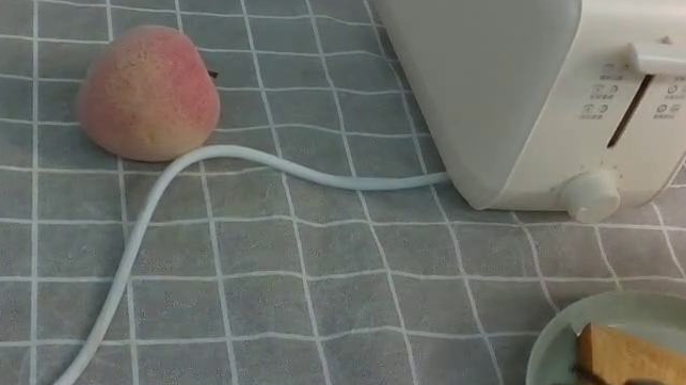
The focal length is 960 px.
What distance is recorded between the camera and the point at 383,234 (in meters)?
0.55

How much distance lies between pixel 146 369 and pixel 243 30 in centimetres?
28.7

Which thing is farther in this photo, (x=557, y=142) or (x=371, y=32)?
(x=371, y=32)

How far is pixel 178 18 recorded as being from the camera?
64.4cm

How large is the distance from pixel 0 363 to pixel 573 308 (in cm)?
29.3

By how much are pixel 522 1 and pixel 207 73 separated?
169mm

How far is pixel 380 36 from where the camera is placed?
2.286 ft

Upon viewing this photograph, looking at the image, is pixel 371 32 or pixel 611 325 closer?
pixel 611 325

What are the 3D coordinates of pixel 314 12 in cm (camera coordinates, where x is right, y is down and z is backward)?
(-2.1, -13.0, -69.7)

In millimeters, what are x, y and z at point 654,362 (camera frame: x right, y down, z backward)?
(153, 84, -498)

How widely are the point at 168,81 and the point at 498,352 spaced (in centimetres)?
22.3

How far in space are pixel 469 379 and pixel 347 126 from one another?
0.19 m

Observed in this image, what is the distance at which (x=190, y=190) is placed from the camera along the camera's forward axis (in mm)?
534

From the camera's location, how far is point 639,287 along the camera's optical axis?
0.58m

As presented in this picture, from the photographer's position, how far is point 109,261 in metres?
0.48

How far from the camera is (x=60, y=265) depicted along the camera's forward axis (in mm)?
473

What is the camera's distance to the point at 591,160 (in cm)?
54.6

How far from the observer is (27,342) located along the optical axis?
1.431 ft

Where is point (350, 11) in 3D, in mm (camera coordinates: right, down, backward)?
(5, -133, -714)

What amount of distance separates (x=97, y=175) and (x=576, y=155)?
0.26 metres
